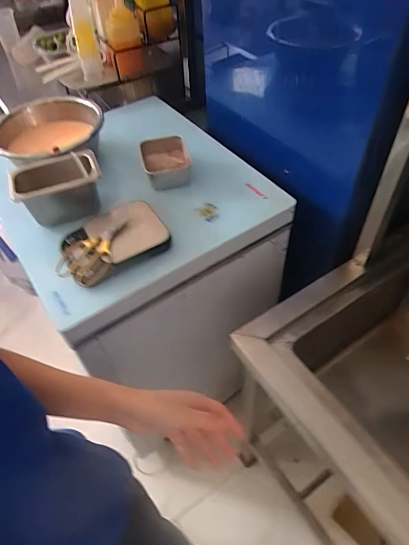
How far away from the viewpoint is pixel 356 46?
3.927 feet

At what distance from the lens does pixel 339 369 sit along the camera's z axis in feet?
3.69

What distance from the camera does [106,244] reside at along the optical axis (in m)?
0.72

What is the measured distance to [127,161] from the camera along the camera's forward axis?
3.250ft

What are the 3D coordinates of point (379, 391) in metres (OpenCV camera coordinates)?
(0.480, 0.327, 1.071)

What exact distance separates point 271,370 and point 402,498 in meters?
0.26

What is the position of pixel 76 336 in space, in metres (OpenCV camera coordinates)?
(-0.222, 0.111, 0.678)

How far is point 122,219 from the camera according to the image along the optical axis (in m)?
0.76

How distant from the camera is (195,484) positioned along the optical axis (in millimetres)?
1220

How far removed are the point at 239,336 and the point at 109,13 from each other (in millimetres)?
957

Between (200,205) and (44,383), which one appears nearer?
(44,383)

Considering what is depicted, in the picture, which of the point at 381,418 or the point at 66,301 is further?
the point at 381,418

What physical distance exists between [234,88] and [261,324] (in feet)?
4.29

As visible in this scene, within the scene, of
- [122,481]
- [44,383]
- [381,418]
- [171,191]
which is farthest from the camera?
[381,418]

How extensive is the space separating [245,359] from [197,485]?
28.79 inches

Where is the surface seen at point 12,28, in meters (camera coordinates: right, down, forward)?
(-0.805, -1.028, 1.644)

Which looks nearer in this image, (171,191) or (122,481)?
(122,481)

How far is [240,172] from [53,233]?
0.43 meters

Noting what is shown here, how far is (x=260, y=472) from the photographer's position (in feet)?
3.90

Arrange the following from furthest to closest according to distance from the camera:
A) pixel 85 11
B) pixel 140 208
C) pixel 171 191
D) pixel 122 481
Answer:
1. pixel 85 11
2. pixel 171 191
3. pixel 140 208
4. pixel 122 481

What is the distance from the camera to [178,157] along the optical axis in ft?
3.01

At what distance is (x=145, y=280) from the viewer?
69.7 cm

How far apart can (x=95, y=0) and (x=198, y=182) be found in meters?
0.69
